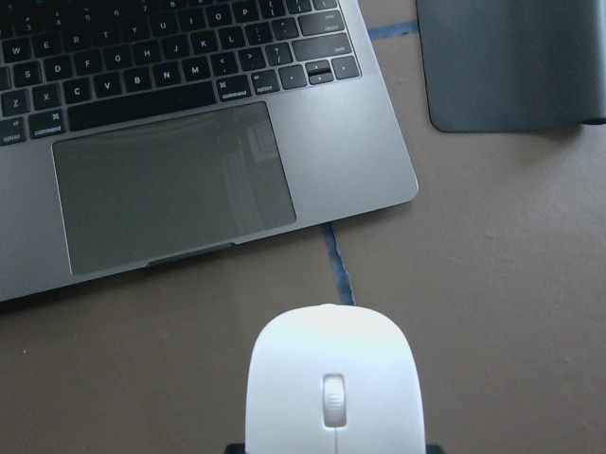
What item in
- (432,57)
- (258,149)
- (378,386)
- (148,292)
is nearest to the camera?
(378,386)

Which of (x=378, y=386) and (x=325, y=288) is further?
(x=325, y=288)

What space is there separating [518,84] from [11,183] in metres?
0.35

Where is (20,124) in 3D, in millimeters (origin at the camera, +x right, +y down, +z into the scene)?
(-179, -67, 278)

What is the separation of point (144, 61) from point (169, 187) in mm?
91

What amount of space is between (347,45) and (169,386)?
0.26m

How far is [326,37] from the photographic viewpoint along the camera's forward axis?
317 mm

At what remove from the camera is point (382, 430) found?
12.3 cm

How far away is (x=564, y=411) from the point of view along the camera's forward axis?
276 mm

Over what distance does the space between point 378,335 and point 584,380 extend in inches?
8.88

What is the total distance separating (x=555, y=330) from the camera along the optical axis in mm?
288

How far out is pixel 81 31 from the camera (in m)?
0.30

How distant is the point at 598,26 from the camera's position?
330mm

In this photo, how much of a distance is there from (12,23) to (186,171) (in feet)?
0.51

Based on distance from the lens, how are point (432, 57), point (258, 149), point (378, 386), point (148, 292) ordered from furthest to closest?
point (432, 57)
point (258, 149)
point (148, 292)
point (378, 386)

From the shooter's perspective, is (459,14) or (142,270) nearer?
(142,270)

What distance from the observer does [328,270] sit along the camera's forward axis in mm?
281

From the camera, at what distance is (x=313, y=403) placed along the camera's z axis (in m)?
0.13

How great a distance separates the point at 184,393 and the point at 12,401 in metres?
0.09

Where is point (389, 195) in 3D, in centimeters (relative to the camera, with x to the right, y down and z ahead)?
(5.8, -2.3, 29.4)

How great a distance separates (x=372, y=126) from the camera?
305 millimetres

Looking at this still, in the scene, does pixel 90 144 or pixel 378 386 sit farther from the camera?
pixel 90 144

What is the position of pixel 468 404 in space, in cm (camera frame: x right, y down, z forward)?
(10.1, 10.8, 27.1)
